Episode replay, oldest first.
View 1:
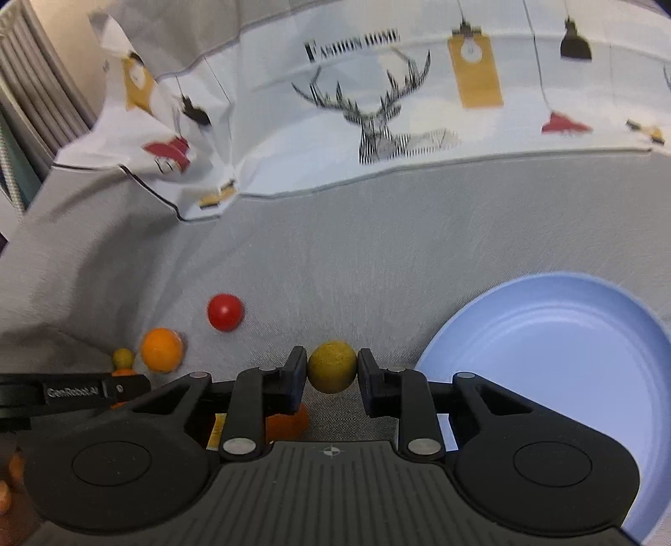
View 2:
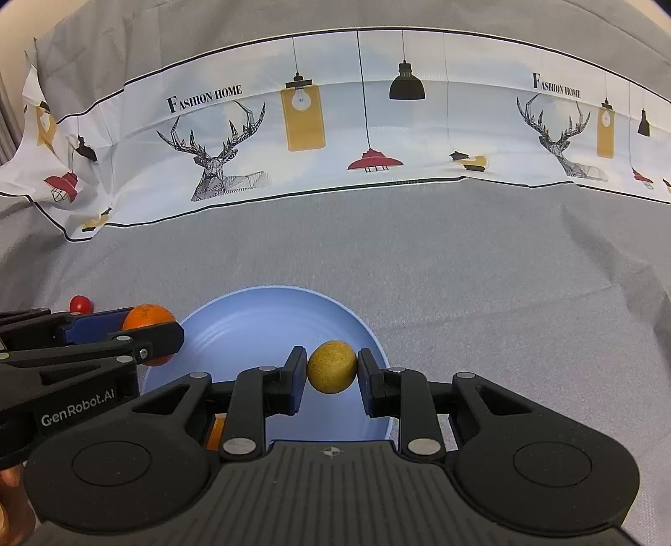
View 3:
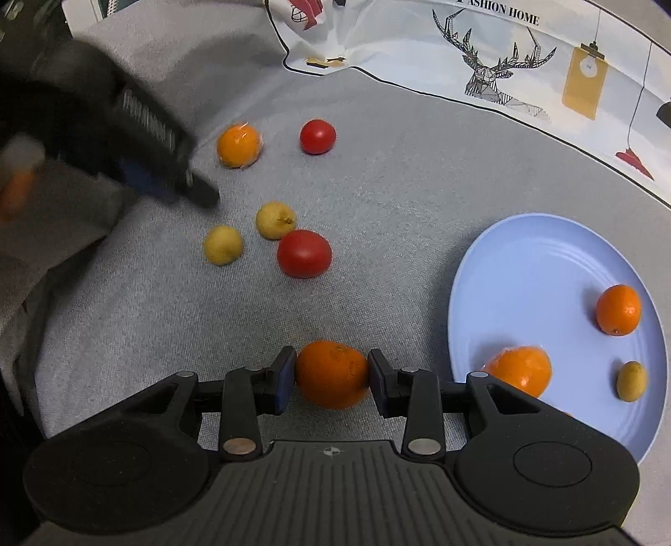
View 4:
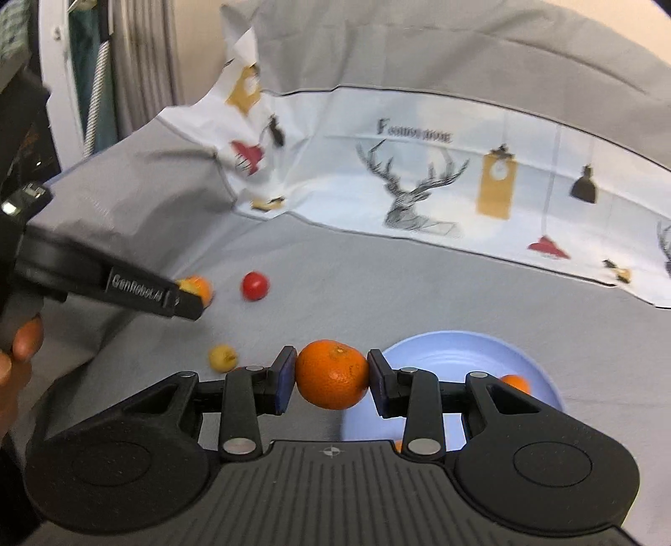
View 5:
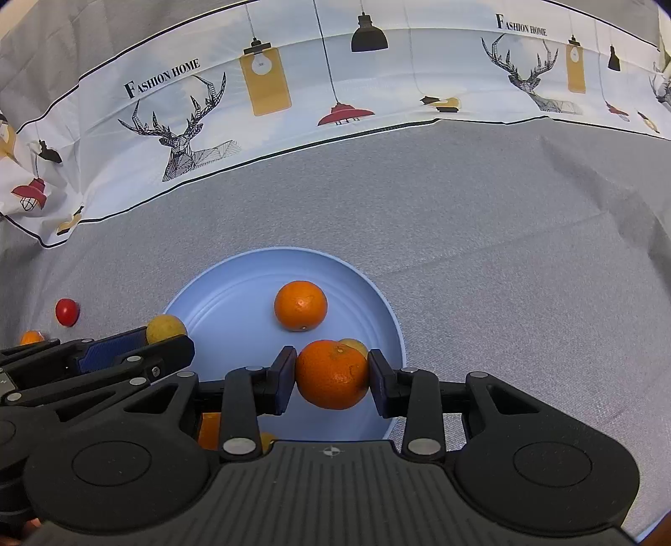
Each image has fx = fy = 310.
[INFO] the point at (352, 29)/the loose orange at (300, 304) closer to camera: the loose orange at (300, 304)
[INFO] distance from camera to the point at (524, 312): 8.8 inches
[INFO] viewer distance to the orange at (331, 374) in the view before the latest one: 4.8 inches
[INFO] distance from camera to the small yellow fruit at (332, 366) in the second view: 5.2 inches
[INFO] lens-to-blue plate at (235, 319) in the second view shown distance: 10.9 inches
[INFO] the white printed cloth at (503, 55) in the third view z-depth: 13.0 inches
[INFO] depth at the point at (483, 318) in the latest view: 8.9 inches
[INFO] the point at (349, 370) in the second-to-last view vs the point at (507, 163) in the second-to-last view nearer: the point at (349, 370) in the second-to-last view
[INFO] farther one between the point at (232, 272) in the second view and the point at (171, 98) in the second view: the point at (171, 98) in the second view
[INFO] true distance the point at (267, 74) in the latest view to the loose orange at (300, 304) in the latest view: 15.3 inches
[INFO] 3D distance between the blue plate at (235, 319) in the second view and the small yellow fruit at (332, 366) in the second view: 6.7 inches
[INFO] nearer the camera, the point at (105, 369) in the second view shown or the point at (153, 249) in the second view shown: the point at (105, 369) in the second view shown
